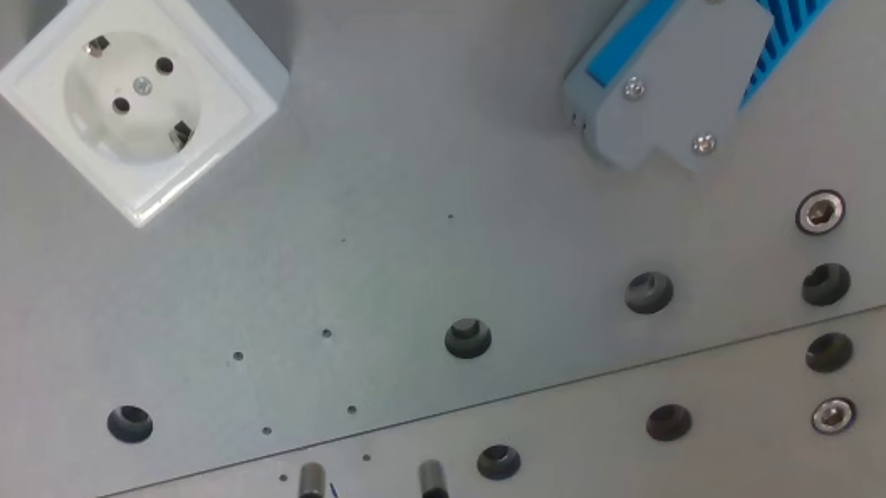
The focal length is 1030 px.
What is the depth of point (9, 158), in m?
0.36
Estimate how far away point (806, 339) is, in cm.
41.0
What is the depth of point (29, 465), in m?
0.42
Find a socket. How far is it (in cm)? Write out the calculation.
Pixel: (150, 79)
Edges: (61, 153), (228, 3)
Span in the image = √((228 − 61)² + (153 − 3)²) = 224 px
Real span ≈ 7.2 cm
Depth = focal length × real span / span in the image = 1030 × 7.2 / 224 = 33.1 cm
